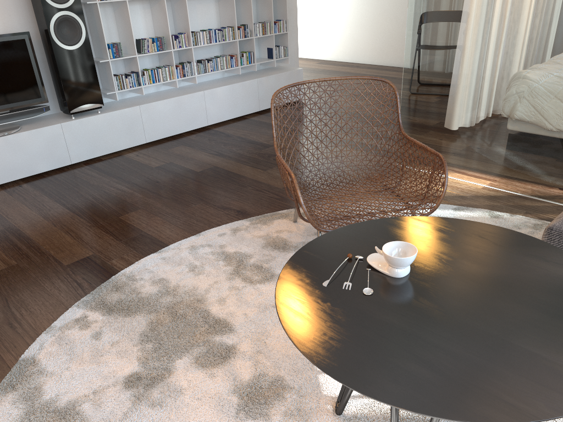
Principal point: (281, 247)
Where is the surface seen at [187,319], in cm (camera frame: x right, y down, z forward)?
(-38, 29, 194)

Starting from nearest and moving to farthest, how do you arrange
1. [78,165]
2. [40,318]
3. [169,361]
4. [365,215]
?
[169,361]
[40,318]
[365,215]
[78,165]

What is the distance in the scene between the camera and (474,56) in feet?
8.93

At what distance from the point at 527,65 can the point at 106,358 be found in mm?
2483

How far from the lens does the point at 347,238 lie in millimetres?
1489

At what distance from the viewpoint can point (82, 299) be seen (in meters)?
2.09

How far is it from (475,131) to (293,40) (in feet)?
10.00

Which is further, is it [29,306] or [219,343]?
[29,306]

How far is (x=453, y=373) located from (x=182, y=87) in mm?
4055

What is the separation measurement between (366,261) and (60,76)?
2.99 meters

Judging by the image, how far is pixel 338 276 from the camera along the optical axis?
4.28 feet

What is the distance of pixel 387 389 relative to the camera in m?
0.95

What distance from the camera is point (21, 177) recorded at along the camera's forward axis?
11.2 ft

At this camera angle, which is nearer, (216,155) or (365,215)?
(365,215)

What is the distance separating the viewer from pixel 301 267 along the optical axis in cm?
135

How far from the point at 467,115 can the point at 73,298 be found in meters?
2.37

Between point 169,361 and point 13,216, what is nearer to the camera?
point 169,361

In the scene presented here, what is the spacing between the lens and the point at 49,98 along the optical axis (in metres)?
3.71

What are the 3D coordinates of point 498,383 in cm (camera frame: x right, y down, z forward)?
(42, 27, 95)

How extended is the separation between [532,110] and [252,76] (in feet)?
9.35

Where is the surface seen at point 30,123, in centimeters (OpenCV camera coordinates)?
(-182, -90, 352)

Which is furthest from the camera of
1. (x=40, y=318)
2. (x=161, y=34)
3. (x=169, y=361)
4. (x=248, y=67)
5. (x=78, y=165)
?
(x=248, y=67)

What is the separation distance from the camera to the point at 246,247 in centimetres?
242
